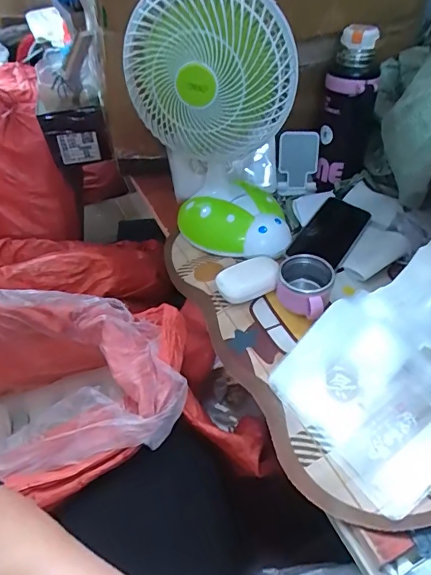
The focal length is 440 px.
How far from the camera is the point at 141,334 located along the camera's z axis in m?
0.613

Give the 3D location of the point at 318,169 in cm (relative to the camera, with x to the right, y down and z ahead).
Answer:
(17.5, -20.2, 73.5)

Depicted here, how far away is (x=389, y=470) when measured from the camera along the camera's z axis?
410 millimetres

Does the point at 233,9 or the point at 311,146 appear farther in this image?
the point at 311,146

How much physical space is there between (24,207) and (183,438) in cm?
66.6

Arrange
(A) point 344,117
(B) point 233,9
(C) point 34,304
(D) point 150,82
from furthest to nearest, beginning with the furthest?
1. (A) point 344,117
2. (C) point 34,304
3. (D) point 150,82
4. (B) point 233,9

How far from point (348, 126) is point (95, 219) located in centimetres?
104.3

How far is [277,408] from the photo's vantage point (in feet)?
1.547

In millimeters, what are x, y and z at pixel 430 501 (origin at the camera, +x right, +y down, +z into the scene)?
(192, 191, 391)

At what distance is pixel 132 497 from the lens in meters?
0.525

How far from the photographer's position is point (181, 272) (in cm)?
63.4

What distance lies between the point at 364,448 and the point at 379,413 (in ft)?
0.129

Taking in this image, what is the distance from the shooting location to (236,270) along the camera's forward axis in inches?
23.02

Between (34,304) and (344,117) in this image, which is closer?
(34,304)

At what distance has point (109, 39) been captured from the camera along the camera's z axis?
64.8cm

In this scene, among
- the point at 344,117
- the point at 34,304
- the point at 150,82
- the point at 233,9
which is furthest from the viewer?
the point at 344,117

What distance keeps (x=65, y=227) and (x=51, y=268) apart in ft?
0.801

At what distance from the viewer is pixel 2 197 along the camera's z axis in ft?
3.054

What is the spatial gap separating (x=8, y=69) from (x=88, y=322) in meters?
0.791

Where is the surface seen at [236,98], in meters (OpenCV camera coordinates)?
(0.024, -0.215, 0.489)

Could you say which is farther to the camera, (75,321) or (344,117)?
(344,117)

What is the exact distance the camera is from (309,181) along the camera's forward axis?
0.746m

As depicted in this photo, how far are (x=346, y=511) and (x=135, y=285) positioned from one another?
53.1 cm
